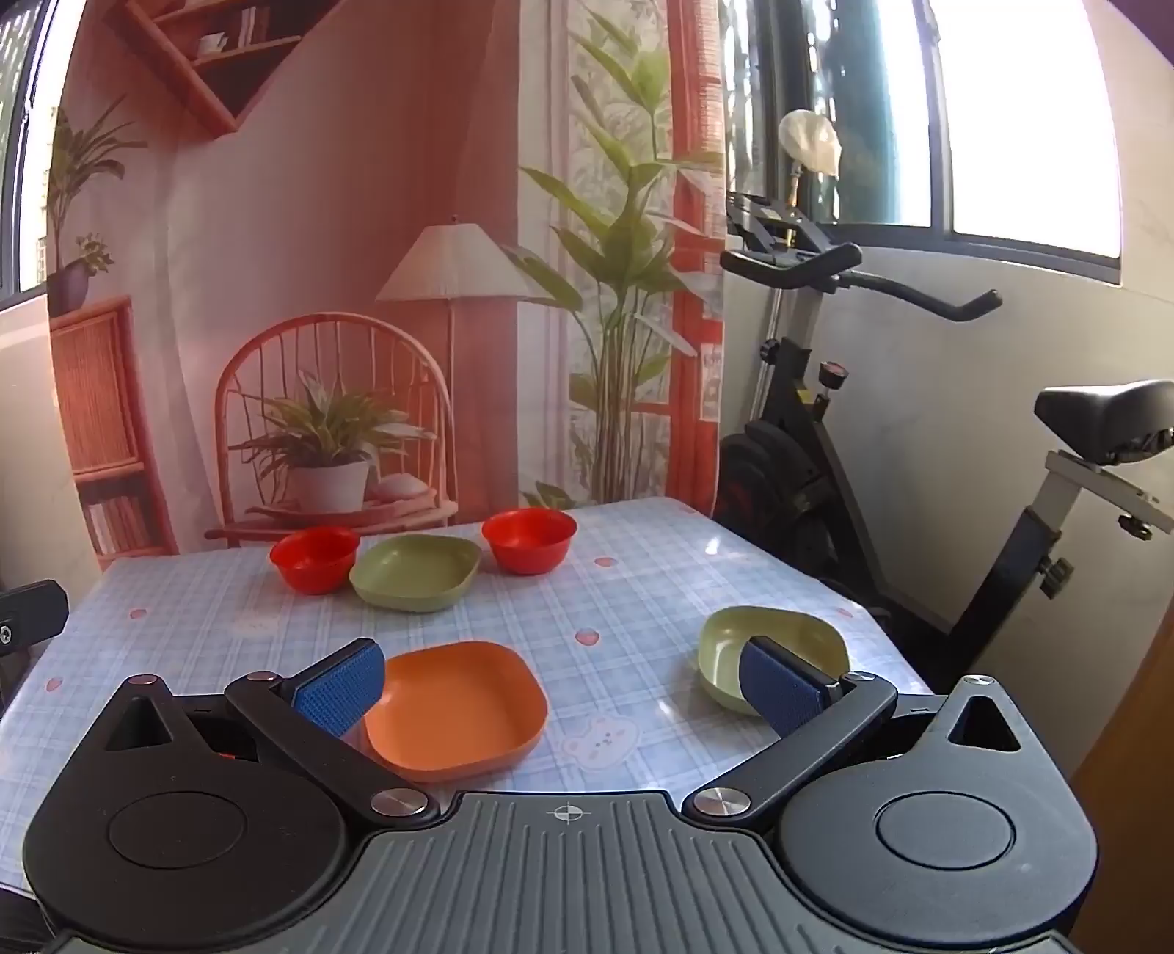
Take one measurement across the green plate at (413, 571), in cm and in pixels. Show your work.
Real span ≈ 14.7 cm
Edge pixels: (353, 567), (473, 577)
Apparent span = √((473 - 353)² + (577 - 567)²) = 120 px
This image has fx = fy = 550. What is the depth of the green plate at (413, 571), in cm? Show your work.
Distance from the camera = focal length · real span / apparent span = 550 · 14.7 / 120 = 67.4 cm
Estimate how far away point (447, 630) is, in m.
0.56
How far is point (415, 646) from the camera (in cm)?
53.6
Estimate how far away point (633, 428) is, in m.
1.00
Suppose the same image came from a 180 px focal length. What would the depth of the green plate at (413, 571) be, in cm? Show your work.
Distance from the camera = focal length · real span / apparent span = 180 · 14.7 / 120 = 22.1 cm
